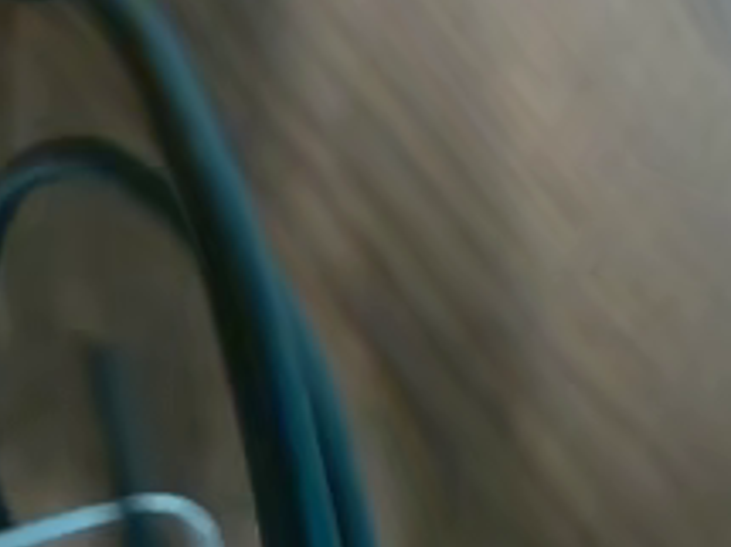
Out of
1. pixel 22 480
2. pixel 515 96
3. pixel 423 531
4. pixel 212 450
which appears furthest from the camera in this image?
pixel 515 96

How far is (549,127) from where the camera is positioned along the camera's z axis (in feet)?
1.123

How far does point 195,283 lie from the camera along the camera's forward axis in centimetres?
26.7

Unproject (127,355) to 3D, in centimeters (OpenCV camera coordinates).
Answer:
(-5.5, 1.9, 25.5)

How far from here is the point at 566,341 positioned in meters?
0.340

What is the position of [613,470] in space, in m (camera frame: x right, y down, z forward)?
(0.080, 0.063, 0.348)

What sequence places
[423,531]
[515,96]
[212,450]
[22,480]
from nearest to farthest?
[22,480] < [212,450] < [423,531] < [515,96]

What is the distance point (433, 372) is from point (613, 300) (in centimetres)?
7.9

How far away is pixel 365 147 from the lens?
0.300 m

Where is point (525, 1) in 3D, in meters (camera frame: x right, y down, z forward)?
(0.049, -0.082, 0.340)

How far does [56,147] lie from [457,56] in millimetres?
125

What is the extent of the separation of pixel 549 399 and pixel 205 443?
0.117m

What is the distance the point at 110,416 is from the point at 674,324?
0.668 ft

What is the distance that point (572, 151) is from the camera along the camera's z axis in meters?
0.348

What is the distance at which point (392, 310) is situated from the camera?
301 mm

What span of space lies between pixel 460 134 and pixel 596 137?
0.191 feet

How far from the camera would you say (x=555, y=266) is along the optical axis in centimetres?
33.9

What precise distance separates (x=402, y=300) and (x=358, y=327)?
1.7 cm

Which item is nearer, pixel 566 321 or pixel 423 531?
pixel 423 531

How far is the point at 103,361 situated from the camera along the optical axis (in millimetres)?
251

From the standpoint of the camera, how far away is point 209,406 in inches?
10.46

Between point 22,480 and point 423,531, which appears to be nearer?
point 22,480
